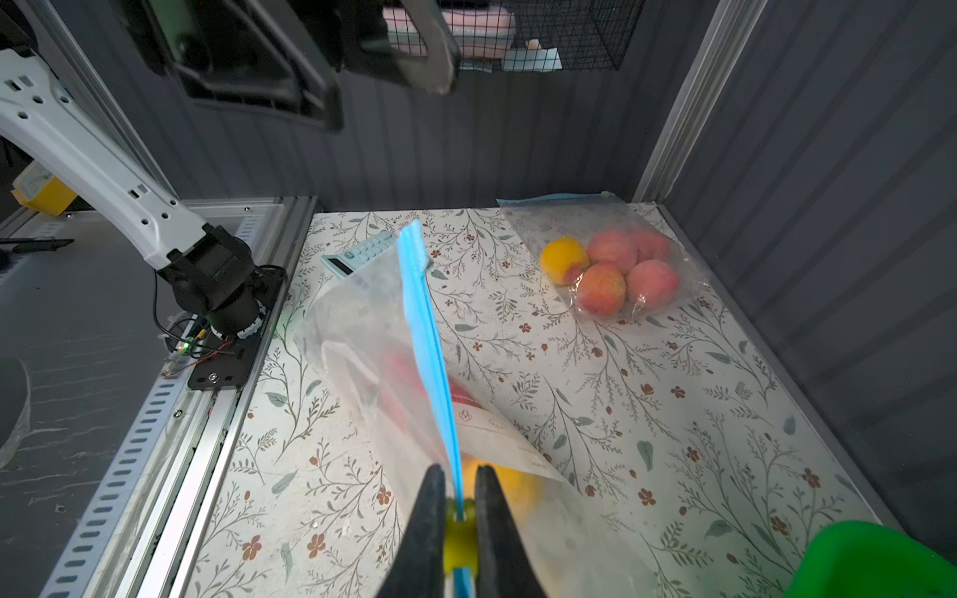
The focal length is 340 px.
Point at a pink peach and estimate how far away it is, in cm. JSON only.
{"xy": [653, 277], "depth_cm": 47.9}
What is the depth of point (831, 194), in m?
0.414
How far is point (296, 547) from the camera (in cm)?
33.5
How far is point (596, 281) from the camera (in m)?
0.476
